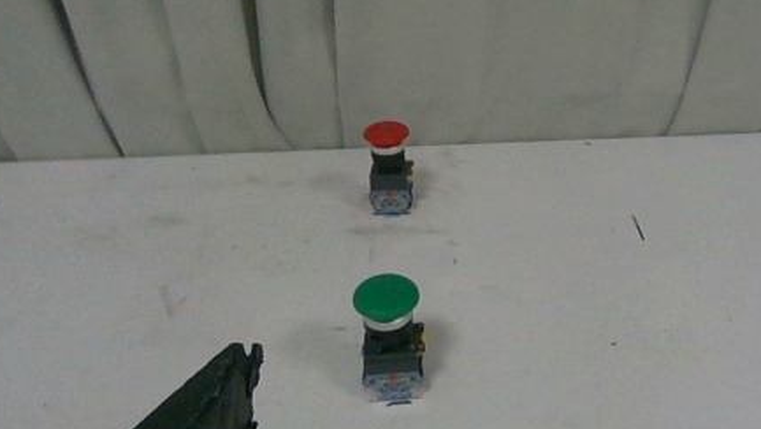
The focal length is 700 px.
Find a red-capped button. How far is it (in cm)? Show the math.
Pixel: (385, 136)
Opposite edges: (364, 134), (408, 134)
Size in the image = 408 - 364 = 44 px
Actual size: about 3.6 cm
Depth = focal length * actual size / size in the image = 700 * 3.6 / 44 = 57.3 cm
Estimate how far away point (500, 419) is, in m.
0.417
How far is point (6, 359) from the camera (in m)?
0.471
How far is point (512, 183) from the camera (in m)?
0.650
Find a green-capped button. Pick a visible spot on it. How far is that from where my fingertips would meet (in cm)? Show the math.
Where the fingertips would meet: pixel (510, 346), depth: about 10.0 cm
Green-capped button: pixel (385, 299), depth: about 39.4 cm
Ahead = object depth - fingertip depth = 39.4 - 10.0 = 29.4 cm
Right of the fingertips: about -4.7 cm
Down from the fingertips: about 4.0 cm
Straight-line distance = sqrt(ahead^2 + right^2 + down^2) = sqrt(29.4^2 + (-4.7)^2 + 4.0^2) = 30.0 cm
